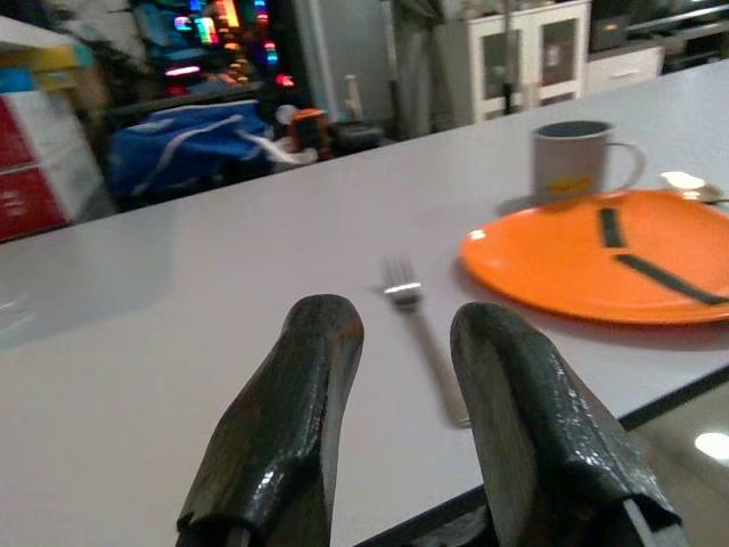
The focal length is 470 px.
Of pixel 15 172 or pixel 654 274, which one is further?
pixel 15 172

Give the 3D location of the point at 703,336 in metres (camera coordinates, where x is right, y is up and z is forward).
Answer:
(0.214, -0.041, 0.291)

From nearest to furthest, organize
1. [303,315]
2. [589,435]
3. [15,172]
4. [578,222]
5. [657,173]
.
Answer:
[589,435], [303,315], [578,222], [657,173], [15,172]

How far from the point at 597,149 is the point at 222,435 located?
1.670 feet

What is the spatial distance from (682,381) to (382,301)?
214 mm

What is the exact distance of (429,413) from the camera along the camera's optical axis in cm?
27.0

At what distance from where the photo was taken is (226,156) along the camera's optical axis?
36.70 inches

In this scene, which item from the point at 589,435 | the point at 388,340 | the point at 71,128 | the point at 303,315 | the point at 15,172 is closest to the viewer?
the point at 589,435

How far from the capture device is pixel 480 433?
0.087m

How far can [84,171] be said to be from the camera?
1020 millimetres

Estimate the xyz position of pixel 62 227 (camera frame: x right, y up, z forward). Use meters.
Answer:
(-0.570, 0.083, 0.858)

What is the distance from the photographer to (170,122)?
916 mm

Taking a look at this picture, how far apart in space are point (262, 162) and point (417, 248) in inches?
23.60

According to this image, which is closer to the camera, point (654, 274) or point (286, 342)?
point (286, 342)

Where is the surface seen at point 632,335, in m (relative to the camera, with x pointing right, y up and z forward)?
(0.175, -0.042, 0.302)

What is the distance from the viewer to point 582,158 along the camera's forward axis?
1.569ft

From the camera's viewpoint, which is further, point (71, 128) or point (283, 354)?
point (71, 128)

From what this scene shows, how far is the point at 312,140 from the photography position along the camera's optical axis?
3.284ft

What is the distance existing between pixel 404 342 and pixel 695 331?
0.624 feet

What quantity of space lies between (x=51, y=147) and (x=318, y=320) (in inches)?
40.67

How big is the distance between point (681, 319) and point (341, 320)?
300 millimetres

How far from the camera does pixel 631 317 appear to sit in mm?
310

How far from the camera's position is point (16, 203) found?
32.42 inches
